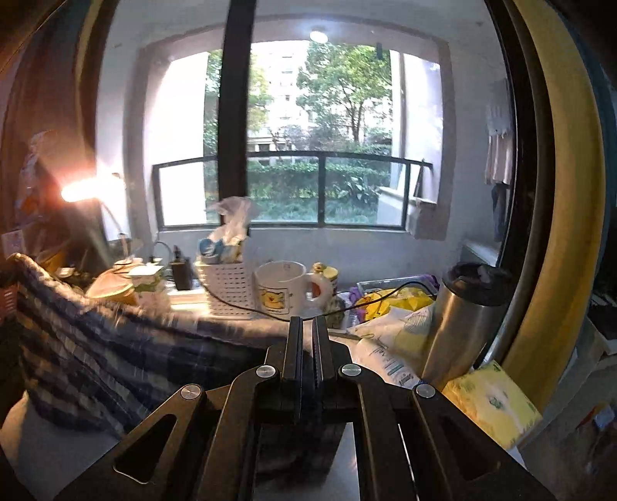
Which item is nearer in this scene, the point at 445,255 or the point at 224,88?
the point at 224,88

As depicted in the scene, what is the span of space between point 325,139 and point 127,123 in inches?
69.96

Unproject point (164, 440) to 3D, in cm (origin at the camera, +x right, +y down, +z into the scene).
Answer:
(-4.0, 5.1, 4.4)

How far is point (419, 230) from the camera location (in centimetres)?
186.7

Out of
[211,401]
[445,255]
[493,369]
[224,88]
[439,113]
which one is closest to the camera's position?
[211,401]

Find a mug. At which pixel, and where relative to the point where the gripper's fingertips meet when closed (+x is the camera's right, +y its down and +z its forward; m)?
(285, 289), offset (-0.035, 0.009, 0.283)

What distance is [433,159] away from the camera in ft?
5.70

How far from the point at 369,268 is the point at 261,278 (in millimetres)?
1723

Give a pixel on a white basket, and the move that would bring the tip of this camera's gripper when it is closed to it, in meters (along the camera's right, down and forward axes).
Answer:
(228,285), offset (-0.139, 0.003, 0.278)

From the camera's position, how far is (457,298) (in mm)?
209

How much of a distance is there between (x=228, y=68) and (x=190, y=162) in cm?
169.5

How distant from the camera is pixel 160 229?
1.92 meters

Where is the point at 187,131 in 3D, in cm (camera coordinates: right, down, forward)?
(-103.0, -115.9, 165.3)

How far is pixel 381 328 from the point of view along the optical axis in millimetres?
282

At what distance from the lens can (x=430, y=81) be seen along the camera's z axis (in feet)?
4.68

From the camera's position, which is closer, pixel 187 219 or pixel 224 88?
pixel 224 88

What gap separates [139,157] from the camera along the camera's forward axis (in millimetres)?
1493

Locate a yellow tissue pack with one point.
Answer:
[494,409]

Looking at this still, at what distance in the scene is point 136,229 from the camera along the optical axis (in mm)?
1750

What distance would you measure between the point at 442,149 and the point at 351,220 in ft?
3.51

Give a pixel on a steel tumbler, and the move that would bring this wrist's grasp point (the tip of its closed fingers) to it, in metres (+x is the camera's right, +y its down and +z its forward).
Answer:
[463, 320], offset (0.169, 0.025, 0.079)
